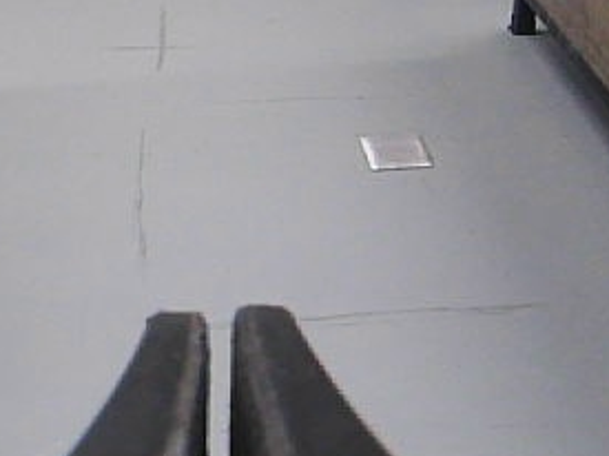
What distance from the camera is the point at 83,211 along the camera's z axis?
1.899 metres

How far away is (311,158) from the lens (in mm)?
2052

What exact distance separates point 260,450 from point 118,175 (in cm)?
193.8

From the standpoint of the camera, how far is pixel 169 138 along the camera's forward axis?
2116 millimetres

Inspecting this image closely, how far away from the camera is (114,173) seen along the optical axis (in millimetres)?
2005

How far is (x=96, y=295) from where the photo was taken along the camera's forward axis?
1.704 meters

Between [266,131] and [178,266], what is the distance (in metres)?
0.468

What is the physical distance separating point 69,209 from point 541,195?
82.0cm

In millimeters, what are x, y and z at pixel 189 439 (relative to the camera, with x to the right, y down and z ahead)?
(-10, 17, 92)

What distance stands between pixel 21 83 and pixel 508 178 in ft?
3.458

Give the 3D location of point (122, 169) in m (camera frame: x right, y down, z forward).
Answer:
(-0.338, -0.108, 2.020)

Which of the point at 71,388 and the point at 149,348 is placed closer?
the point at 149,348

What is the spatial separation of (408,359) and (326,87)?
867mm

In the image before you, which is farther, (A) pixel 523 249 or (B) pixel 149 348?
(A) pixel 523 249

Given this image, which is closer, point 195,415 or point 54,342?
point 195,415

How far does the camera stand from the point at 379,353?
160.0 centimetres

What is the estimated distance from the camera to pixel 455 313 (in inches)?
65.99

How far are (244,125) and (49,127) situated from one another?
0.391 m

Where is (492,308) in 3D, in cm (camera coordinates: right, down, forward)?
(27.6, 11.8, 168.7)

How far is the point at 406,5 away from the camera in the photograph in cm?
266.4

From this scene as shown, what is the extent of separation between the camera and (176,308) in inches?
65.96
